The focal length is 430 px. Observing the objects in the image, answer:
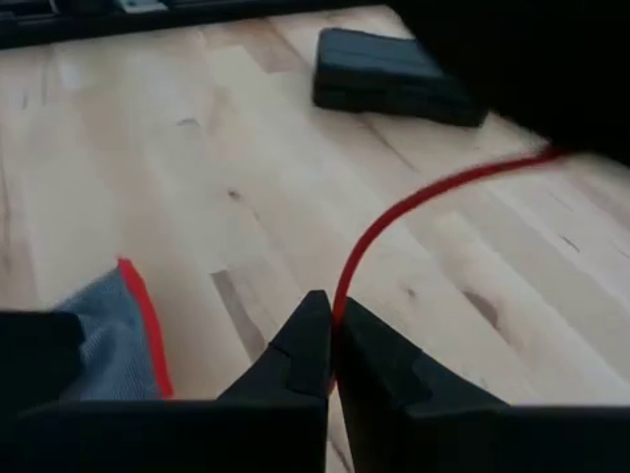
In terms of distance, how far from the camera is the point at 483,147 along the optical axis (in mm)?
364

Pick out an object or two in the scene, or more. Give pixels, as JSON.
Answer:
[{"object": "red cord", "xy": [394, 212]}]

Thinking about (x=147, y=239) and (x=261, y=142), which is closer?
(x=147, y=239)

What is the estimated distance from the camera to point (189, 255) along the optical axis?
251 mm

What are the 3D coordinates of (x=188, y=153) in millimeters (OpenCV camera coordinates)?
(-95, -62, 313)

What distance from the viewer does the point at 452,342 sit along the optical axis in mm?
234

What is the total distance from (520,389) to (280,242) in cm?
15.4

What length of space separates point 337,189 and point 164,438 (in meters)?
0.278

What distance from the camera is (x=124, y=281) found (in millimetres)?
204

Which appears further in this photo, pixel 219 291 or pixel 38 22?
pixel 38 22

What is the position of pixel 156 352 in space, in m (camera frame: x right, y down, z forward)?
(-0.070, 0.051, 0.183)

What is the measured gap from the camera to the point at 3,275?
8.87 inches

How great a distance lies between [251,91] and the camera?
38.1cm

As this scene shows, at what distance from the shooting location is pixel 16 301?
0.708 feet

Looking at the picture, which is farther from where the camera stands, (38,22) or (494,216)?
(38,22)

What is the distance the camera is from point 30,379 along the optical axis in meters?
0.176

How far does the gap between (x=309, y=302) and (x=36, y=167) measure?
0.904 ft

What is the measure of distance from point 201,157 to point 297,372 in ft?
0.895
